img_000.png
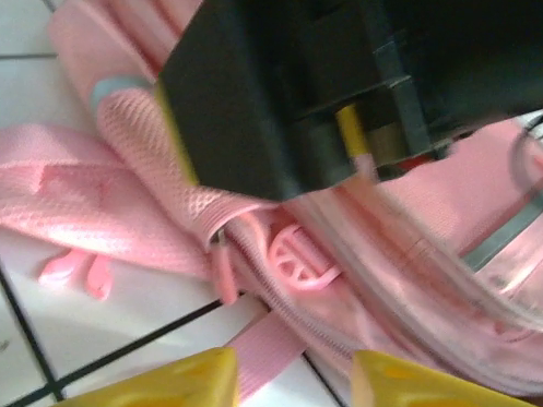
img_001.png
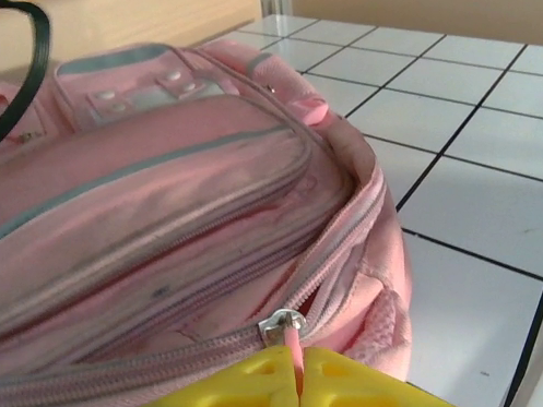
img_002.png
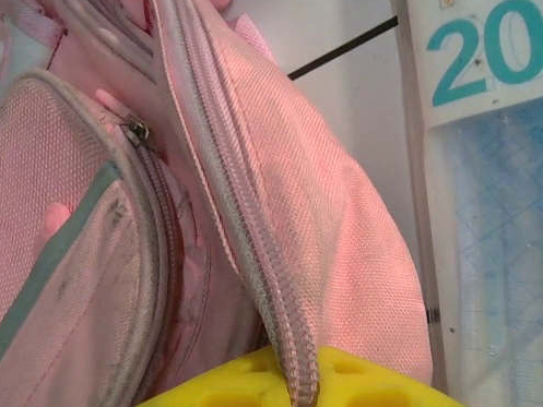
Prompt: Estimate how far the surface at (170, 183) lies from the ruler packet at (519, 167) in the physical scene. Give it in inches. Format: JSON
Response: {"estimate_in": 4.0}

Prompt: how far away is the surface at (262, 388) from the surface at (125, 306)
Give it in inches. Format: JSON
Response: {"estimate_in": 2.9}

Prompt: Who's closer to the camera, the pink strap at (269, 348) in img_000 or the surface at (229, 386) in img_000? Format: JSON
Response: {"estimate": "surface at (229, 386) in img_000"}

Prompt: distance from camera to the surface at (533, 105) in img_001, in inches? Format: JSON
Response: {"estimate_in": 15.6}

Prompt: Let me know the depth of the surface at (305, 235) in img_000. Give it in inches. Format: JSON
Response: {"estimate_in": 8.2}

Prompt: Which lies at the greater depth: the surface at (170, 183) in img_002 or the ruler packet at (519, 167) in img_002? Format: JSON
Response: {"estimate": "surface at (170, 183) in img_002"}

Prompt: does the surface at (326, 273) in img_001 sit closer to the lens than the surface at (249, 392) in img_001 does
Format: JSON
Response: {"estimate": false}

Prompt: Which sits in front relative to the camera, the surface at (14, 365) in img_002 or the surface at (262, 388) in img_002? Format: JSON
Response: {"estimate": "surface at (262, 388) in img_002"}

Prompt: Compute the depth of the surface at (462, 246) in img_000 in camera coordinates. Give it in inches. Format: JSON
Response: {"estimate_in": 8.1}

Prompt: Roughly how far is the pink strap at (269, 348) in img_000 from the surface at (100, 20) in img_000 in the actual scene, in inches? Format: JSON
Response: {"estimate_in": 7.6}

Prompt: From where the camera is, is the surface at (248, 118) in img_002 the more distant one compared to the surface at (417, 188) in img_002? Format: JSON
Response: {"estimate": false}

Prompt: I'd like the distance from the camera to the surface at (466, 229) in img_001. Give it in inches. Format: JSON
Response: {"estimate_in": 10.8}

